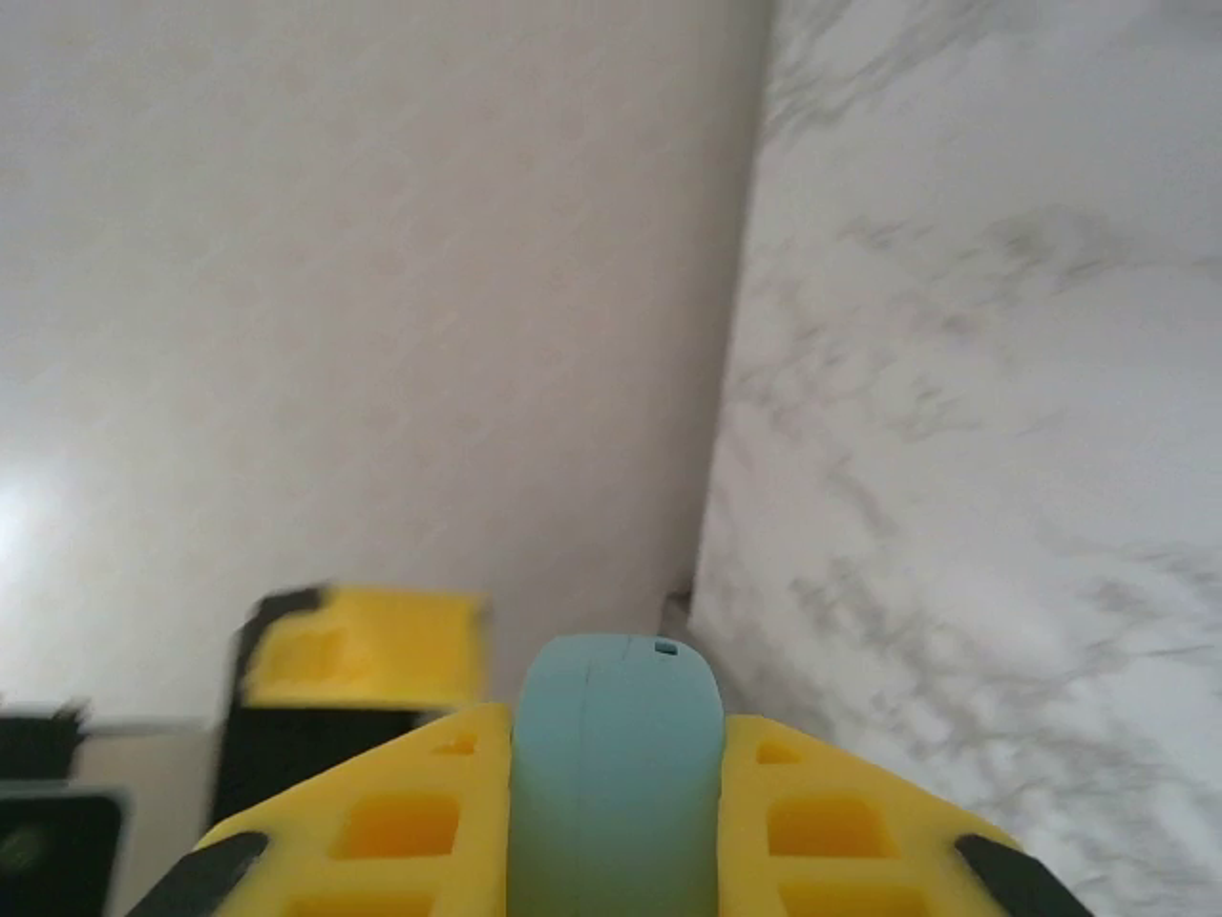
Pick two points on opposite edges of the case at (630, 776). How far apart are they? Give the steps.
Physical span ≈ 2.1 cm
Edges: (513, 774), (719, 779)
Span in pixels = √((719 - 513)² + (779 - 774)²) = 206 px
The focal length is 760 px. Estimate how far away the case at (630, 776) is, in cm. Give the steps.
Distance from the camera = focal length × physical span / span in pixels = 760 × 2.1 / 206 = 7.7 cm
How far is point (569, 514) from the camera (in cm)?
74.7
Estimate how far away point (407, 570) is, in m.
0.707
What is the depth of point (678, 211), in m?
0.706
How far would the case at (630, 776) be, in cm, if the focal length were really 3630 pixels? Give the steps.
Distance from the camera = focal length × physical span / span in pixels = 3630 × 2.1 / 206 = 37.0 cm
